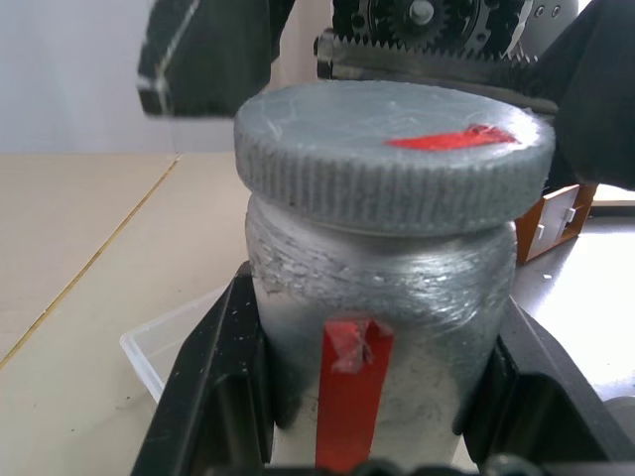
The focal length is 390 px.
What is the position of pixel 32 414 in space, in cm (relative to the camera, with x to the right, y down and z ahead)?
(-18.1, 11.1, 24.3)

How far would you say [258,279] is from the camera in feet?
0.203

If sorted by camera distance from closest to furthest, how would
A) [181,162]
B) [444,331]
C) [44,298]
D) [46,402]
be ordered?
[444,331] < [46,402] < [44,298] < [181,162]

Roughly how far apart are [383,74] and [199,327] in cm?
8.1

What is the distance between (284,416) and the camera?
70mm

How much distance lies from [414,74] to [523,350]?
0.230 ft

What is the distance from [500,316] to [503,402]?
0.045 ft

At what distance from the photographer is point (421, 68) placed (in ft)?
0.317

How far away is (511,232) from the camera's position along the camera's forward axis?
5.8 cm

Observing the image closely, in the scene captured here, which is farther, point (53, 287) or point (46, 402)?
point (53, 287)

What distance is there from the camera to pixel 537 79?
87mm

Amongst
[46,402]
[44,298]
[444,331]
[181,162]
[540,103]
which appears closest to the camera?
[444,331]

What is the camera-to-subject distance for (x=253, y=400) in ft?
0.200

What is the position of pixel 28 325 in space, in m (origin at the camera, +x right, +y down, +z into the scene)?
(-0.238, 0.071, 0.315)

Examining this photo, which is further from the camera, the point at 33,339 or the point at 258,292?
the point at 33,339

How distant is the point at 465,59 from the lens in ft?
0.308

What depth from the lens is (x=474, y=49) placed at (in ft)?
0.306

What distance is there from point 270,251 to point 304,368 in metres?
0.019

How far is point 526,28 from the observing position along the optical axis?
0.095 m

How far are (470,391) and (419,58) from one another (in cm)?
7.8

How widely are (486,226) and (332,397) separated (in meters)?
0.033

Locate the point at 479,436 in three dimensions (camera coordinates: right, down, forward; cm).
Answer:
(2.8, 3.5, 6.7)

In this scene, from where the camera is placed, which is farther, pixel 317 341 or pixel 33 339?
pixel 33 339
